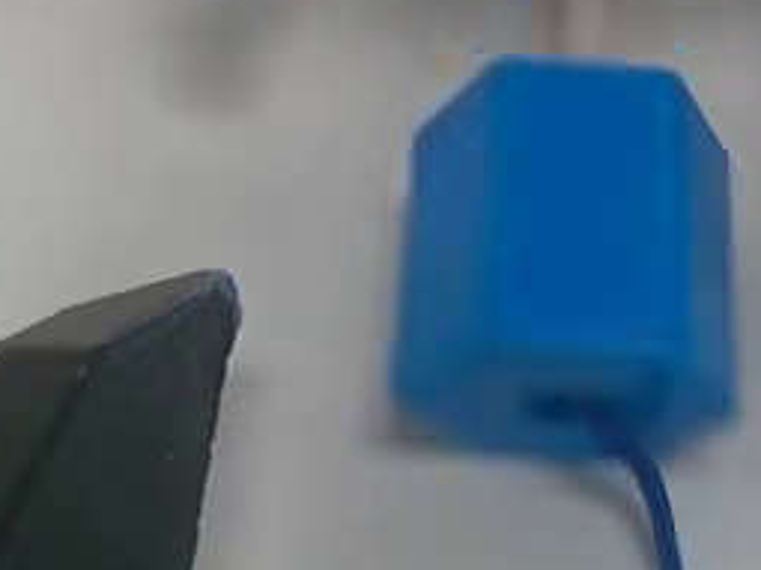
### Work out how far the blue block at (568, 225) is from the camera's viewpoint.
10.4 centimetres

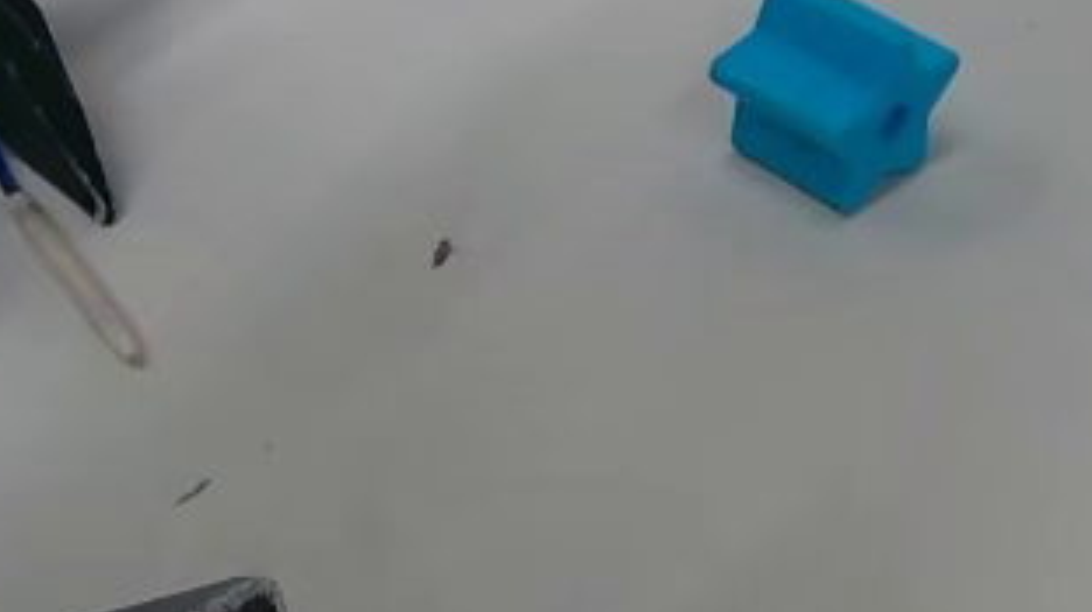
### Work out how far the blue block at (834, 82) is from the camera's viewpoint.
23.4 centimetres

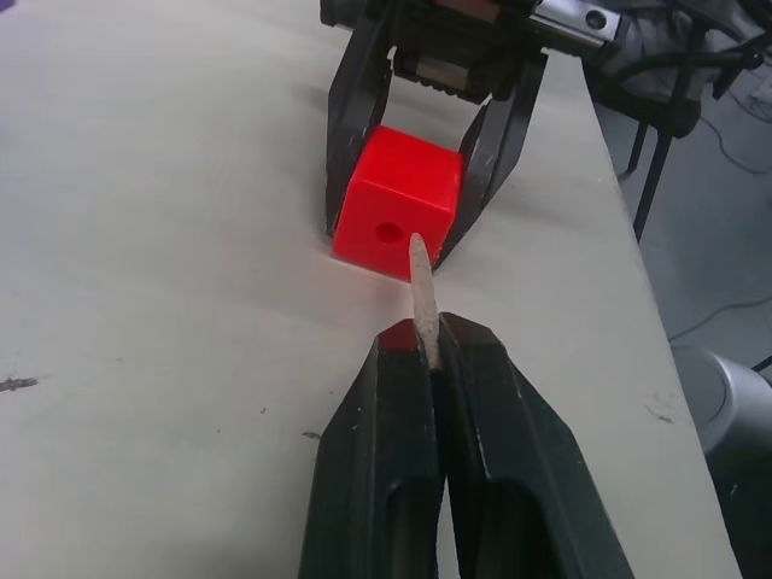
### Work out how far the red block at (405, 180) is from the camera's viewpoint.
12.4 centimetres

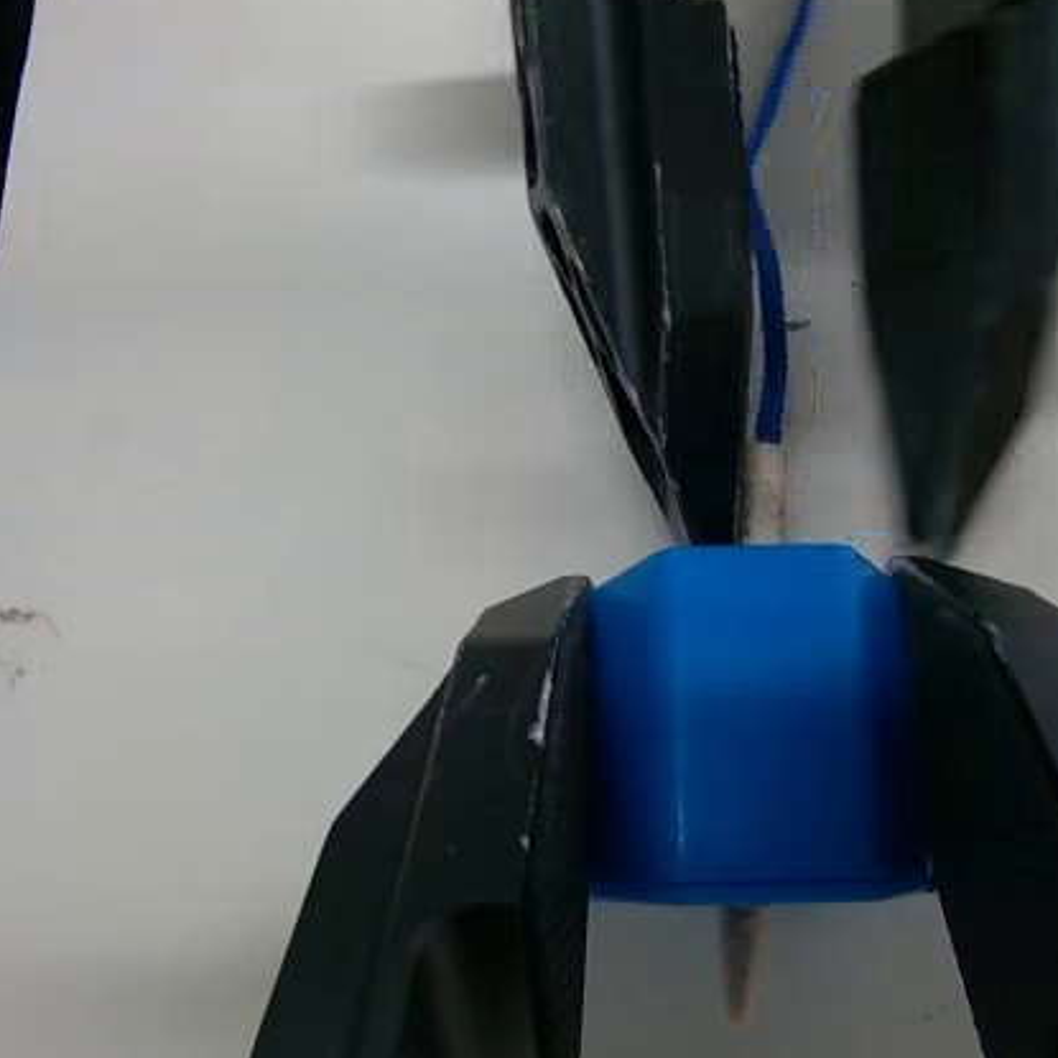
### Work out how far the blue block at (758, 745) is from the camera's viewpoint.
8.1 centimetres

